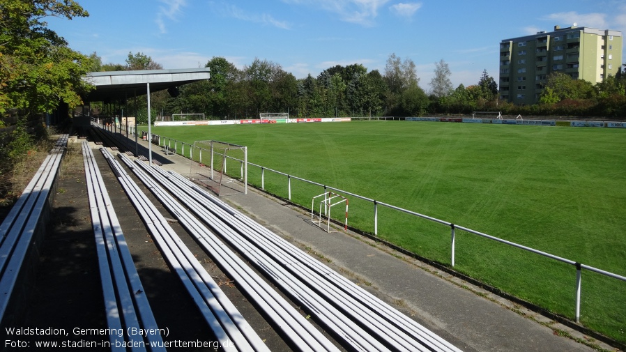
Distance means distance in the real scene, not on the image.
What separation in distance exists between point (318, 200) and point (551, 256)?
1009 cm

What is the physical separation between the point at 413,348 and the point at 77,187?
13.4 metres

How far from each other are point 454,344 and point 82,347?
4775 mm

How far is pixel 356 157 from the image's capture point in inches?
1188

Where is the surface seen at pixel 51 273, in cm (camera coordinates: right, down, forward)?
(-447, 167, 779)

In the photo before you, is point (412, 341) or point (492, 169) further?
point (492, 169)

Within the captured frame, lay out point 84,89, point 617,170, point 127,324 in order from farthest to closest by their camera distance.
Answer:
point 617,170 > point 84,89 > point 127,324

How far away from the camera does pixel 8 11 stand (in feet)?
50.2

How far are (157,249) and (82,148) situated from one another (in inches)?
833

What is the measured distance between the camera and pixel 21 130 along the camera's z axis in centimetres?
1848

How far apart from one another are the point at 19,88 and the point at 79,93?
8927 millimetres

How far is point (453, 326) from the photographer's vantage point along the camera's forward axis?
6.83 m

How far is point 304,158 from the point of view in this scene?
30172 millimetres

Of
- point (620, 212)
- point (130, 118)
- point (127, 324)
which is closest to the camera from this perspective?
point (127, 324)

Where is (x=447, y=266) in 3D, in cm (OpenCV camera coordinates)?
(288, 193, 970)

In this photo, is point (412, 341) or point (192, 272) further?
point (192, 272)

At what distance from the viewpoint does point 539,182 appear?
21.1 meters

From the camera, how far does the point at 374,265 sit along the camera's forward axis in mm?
9562

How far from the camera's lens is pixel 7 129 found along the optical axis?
709 inches

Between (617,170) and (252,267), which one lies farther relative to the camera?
(617,170)

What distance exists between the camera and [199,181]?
62.4 feet

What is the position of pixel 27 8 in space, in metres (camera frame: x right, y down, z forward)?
(-10.22, -5.99, 16.28)

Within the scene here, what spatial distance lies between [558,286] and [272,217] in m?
7.70
